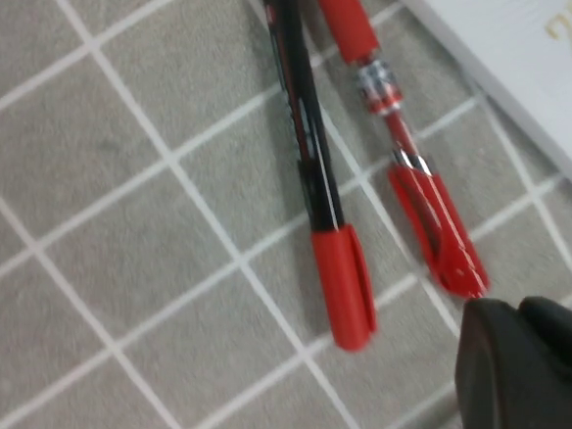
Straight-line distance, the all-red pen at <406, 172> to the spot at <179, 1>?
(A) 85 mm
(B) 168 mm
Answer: A
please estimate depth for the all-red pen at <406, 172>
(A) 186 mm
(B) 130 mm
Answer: A
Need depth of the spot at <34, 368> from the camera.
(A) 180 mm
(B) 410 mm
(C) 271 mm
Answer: A
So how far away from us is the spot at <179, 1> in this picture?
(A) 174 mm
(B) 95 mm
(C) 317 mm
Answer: A
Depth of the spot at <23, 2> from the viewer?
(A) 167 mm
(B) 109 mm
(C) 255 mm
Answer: A
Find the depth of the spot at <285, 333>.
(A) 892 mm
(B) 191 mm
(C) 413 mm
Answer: B
